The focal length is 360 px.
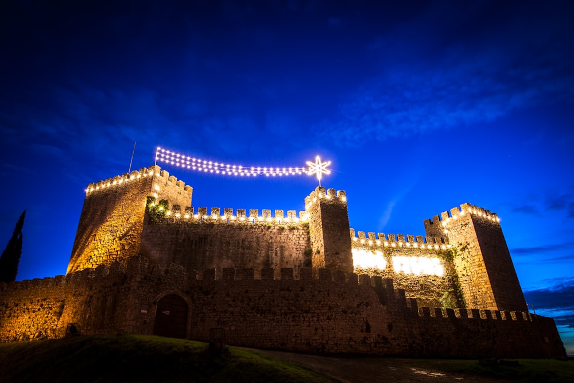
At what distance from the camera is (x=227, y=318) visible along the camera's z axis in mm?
15734

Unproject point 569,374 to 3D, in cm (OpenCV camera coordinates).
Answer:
(998, 644, 1255)

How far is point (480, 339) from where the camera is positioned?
20094 mm

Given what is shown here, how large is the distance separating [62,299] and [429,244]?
2782 centimetres

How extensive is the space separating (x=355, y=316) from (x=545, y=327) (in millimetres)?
15966

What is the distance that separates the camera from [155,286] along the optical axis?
15523mm

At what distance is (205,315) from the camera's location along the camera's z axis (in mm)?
15727

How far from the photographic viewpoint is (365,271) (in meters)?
28.3

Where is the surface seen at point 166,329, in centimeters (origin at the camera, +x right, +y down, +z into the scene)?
(-510, 584, 1502)

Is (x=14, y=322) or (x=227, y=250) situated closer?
(x=14, y=322)

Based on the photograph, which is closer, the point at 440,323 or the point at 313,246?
the point at 440,323

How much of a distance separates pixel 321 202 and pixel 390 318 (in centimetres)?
1094

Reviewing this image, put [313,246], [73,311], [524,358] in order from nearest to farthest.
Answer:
[73,311] → [524,358] → [313,246]

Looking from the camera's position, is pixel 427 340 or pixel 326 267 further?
pixel 326 267

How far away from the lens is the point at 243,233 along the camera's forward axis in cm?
2814

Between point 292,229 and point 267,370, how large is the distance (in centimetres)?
1866

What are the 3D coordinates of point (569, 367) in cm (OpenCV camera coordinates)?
(1127, 700, 1418)

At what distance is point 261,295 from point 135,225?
15920 mm

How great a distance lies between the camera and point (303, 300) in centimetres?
1680

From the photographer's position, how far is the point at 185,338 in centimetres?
1503

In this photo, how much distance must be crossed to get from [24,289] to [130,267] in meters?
9.22

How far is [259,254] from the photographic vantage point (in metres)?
27.3

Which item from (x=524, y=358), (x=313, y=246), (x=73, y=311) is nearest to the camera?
(x=73, y=311)
